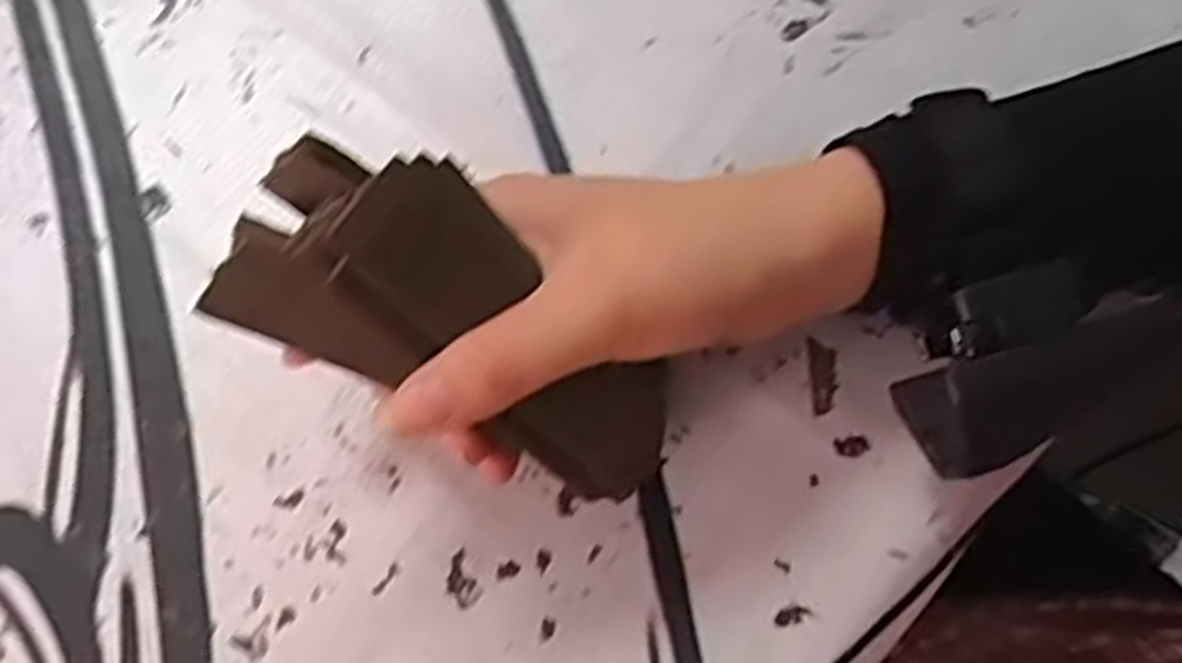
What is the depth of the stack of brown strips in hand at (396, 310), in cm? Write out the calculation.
Opposite edges: (239, 218), (665, 422)
True size: about 12.5 cm
Apparent size = sqrt((665 - 239)^2 + (422 - 218)^2) = 472 px
Focal length: about 1070 px
Distance from the camera = focal length * true size / apparent size = 1070 * 12.5 / 472 = 28.3 cm
